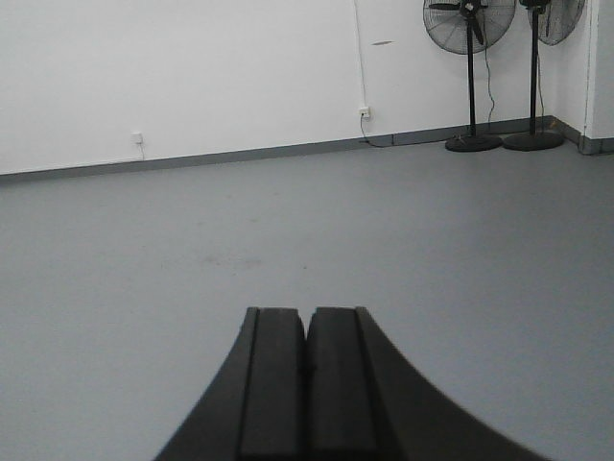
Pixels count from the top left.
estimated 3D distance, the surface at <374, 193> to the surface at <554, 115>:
1.67 m.
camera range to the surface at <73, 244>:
2.87 m.
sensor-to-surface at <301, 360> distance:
0.11 m.
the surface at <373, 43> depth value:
3.64 m.
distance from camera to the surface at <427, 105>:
3.74 m.
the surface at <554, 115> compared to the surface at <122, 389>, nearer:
The surface at <122, 389>.
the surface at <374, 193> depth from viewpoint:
2.91 m.
